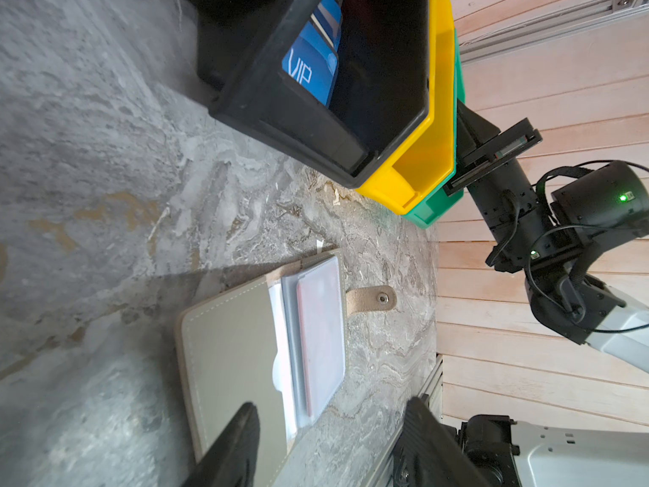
(1) Estimate the real-world distance between the card holder at x=231, y=342 and the black bin at x=276, y=103. Give it in cm.
Solution: 9.9 cm.
(2) What depth would a depth sensor at the camera report for the card holder at x=231, y=342 (cm)?
Solution: 13.1 cm.
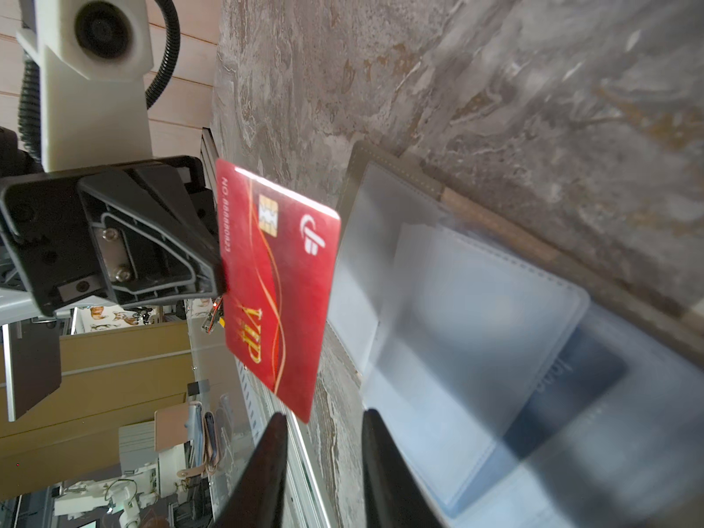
(3) Estimate the real-world distance between the red vip card at x=279, y=284 and the darker card at x=568, y=388. Give it in cm.
Solution: 8.5 cm.
(4) What depth would a depth sensor at the camera report for the darker card at x=568, y=388 (cm)?
Solution: 8.4 cm.
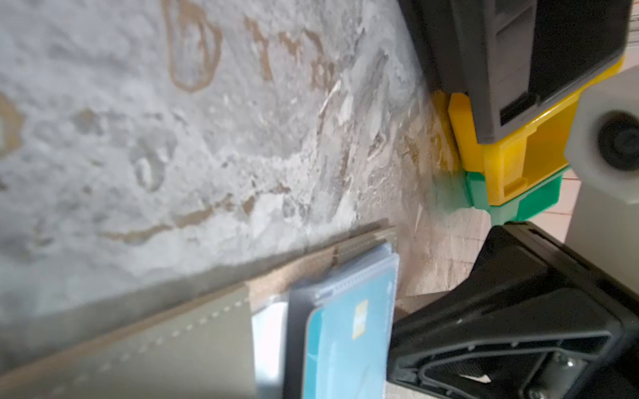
(5) Estimate the real-world distance between the surface at x=330, y=72 and the teal card at x=348, y=366. Give it in cm.
Solution: 8.5 cm.
(6) What depth would a depth sensor at the camera report for the teal card at x=348, y=366 (cm)?
Solution: 10.7 cm.
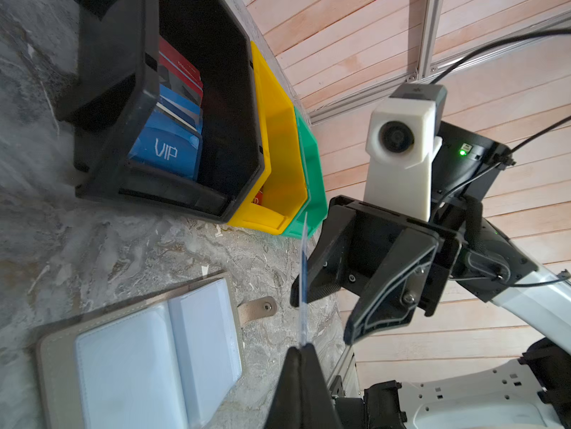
(7) Estimate the real-world distance between the surface at x=325, y=345 and the black bin at x=112, y=129. Give it in cm.
Solution: 52.8 cm.
(8) What depth would a depth sensor at the camera report for the surface at x=270, y=395 (cm)?
Solution: 30.0 cm.
